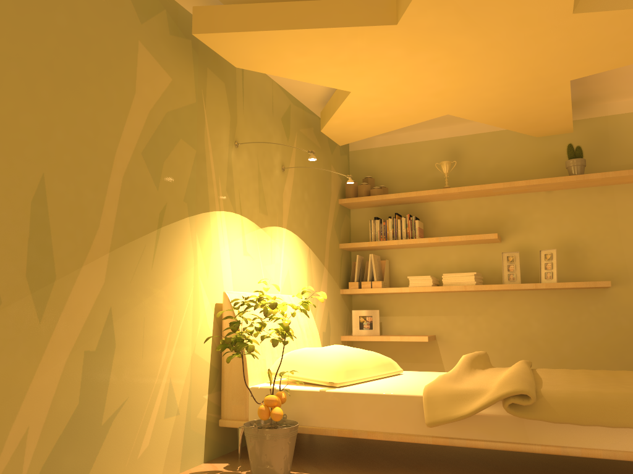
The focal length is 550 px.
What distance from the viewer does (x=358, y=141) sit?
520 cm

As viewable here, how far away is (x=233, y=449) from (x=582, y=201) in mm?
3221

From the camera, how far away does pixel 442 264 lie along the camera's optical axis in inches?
186

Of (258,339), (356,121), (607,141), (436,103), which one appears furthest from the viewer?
(607,141)

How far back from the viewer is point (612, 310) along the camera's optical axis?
13.7ft

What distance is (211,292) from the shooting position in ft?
9.86

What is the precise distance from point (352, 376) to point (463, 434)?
0.69 meters

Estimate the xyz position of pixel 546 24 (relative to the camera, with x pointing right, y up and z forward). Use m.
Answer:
(1.13, 1.04, 2.69)

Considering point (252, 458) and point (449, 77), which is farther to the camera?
point (449, 77)

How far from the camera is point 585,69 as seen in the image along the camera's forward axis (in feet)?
10.4

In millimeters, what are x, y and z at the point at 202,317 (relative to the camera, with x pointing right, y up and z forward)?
(-606, -428, 2911)

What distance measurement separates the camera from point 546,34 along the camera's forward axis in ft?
9.13

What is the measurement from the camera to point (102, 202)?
2319mm

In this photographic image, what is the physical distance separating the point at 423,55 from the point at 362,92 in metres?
0.57

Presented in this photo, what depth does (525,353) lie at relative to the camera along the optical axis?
14.3ft

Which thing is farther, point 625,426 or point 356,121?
point 356,121

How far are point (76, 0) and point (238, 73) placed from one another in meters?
1.27

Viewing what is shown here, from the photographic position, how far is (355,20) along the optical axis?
2.69 metres

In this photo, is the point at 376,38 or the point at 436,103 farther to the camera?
the point at 436,103

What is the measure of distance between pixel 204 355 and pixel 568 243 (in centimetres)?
302

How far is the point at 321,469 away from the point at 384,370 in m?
0.74

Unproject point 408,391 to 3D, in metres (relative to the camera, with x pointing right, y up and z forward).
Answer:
(0.44, -0.74, 2.63)

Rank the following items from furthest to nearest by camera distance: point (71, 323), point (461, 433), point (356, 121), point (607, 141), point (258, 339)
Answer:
point (607, 141)
point (356, 121)
point (258, 339)
point (461, 433)
point (71, 323)
